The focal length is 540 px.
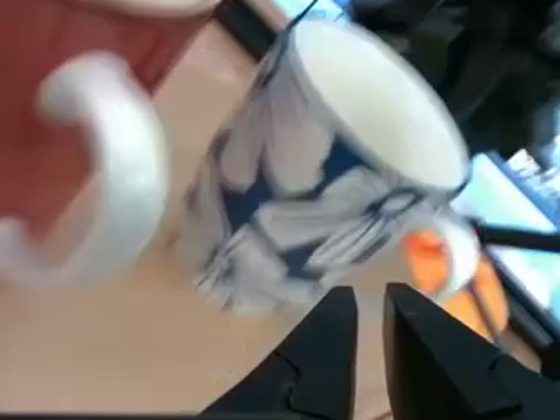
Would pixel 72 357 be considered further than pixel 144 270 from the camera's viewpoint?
No

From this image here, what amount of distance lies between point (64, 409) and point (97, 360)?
0.064 ft

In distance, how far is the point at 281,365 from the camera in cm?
7.0

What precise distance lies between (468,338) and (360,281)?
218 millimetres

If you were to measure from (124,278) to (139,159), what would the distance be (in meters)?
0.11

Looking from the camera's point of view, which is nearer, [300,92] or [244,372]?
[300,92]

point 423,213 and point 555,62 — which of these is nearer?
point 423,213

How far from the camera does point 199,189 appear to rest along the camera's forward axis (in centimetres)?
20.4

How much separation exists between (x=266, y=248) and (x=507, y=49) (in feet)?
0.52

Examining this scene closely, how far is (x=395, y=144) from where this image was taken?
0.17 metres

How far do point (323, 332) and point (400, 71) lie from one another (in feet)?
0.48

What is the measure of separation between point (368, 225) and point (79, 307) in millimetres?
106

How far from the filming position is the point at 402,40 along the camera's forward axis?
29.5 cm

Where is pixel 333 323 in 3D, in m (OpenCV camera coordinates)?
(0.008, 0.018, 0.084)

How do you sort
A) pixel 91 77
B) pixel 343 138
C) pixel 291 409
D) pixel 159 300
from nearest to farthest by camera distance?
pixel 291 409 → pixel 91 77 → pixel 343 138 → pixel 159 300

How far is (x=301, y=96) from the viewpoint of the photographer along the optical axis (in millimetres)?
158

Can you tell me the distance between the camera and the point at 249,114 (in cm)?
17.5

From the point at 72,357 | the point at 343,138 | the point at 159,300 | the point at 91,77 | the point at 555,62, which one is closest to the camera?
the point at 91,77

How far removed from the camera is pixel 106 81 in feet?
0.37

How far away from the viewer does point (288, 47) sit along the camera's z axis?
16.8cm

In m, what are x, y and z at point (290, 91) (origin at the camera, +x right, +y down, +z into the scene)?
(0.003, -0.035, 0.161)

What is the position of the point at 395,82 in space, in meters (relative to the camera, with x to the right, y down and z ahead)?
(0.043, -0.047, 0.199)

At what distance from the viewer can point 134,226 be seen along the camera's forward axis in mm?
111
